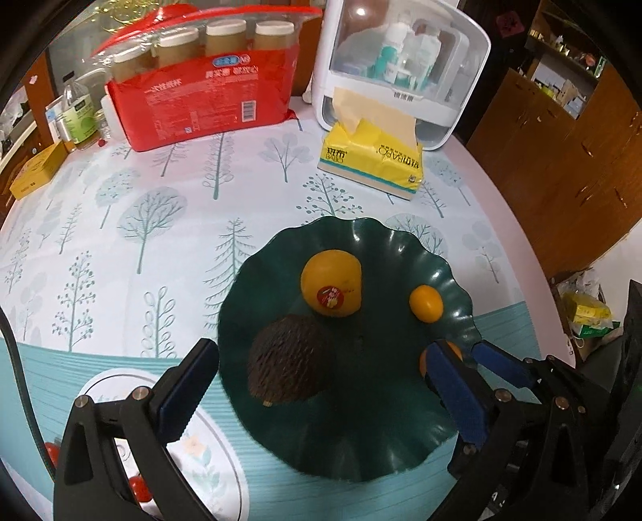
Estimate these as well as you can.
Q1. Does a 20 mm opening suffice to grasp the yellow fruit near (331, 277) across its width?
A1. No

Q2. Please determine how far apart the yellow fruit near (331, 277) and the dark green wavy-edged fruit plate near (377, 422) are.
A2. 128 mm

